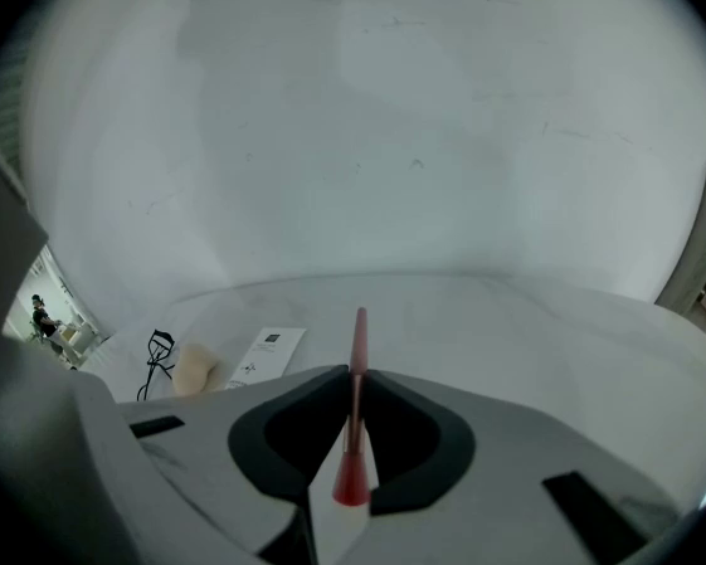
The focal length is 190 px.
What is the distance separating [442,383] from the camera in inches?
4.83

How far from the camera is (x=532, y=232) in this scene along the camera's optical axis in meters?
0.17

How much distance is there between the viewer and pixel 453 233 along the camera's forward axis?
0.19 meters

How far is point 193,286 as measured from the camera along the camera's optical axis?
0.31 m

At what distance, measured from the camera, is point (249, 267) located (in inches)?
10.34

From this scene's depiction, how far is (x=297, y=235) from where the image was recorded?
224 millimetres

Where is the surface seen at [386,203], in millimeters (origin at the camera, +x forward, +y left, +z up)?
(187, -35, 83)

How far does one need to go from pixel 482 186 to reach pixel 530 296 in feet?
0.41

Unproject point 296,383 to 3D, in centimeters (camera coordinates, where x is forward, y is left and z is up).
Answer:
(8.9, 2.9, -5.1)

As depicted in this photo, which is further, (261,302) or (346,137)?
(261,302)

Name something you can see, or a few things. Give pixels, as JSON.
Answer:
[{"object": "slim red stick", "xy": [358, 350]}]

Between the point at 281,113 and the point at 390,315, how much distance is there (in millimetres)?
231

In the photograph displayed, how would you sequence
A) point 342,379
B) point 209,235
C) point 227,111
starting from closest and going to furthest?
point 342,379 → point 227,111 → point 209,235

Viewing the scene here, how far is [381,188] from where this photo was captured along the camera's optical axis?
178 millimetres

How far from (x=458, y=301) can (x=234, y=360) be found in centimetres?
23.8

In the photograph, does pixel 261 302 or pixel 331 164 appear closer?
pixel 331 164

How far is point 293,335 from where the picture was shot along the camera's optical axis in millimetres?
188

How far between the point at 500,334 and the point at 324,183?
0.730ft
